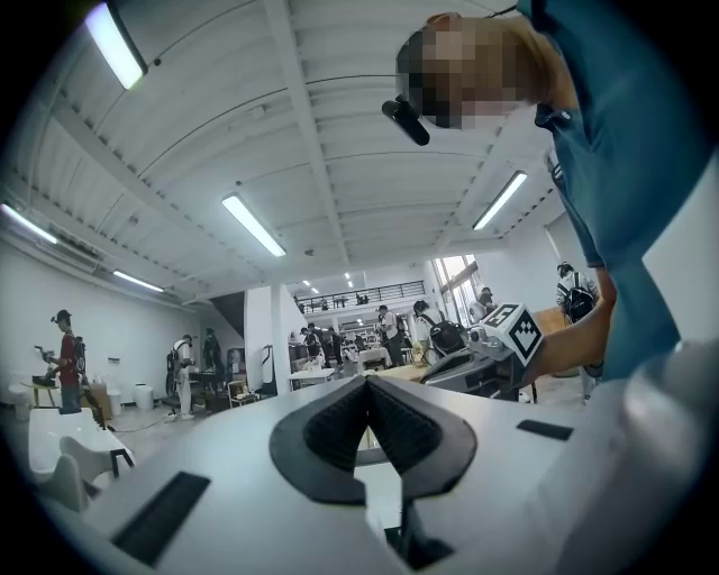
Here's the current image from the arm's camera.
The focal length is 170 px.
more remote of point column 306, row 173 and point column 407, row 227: point column 407, row 227
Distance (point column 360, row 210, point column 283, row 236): 1.25 m
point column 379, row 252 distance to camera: 3.45 m
